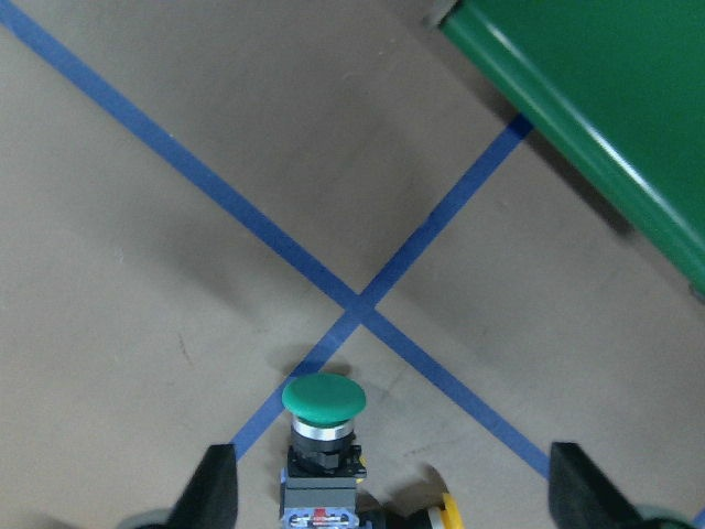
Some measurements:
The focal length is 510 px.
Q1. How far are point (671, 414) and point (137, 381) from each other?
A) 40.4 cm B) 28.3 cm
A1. B)

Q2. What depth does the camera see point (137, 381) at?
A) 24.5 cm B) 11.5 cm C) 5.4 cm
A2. A)

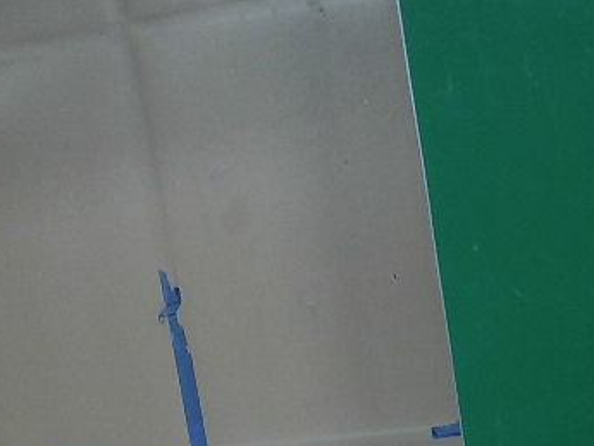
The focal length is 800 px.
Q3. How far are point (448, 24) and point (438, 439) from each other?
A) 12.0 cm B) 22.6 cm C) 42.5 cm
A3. B)

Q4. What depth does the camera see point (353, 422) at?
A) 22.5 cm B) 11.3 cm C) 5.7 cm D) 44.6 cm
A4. D)

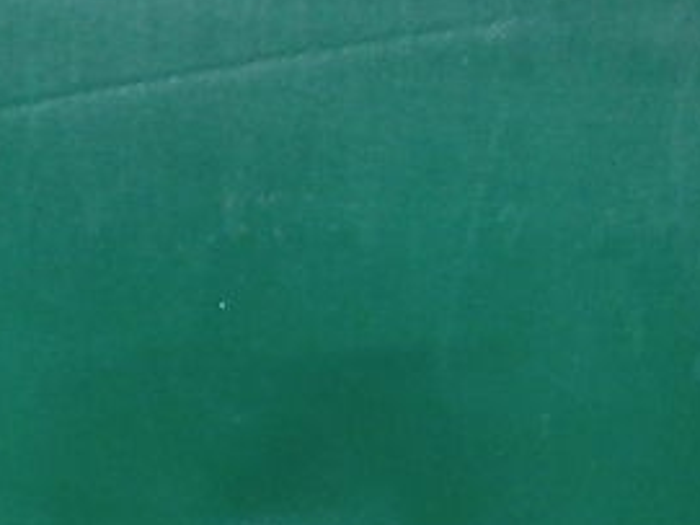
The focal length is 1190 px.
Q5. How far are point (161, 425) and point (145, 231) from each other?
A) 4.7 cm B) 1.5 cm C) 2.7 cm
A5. C)

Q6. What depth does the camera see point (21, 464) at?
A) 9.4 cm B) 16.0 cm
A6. B)

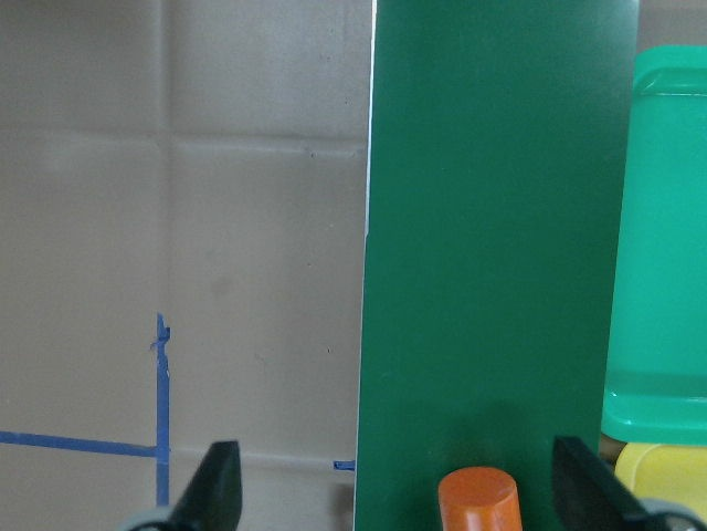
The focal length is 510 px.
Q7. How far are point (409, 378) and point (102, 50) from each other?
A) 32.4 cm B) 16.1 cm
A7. A)

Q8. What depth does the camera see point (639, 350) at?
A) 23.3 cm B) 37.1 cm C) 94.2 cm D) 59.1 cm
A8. B)

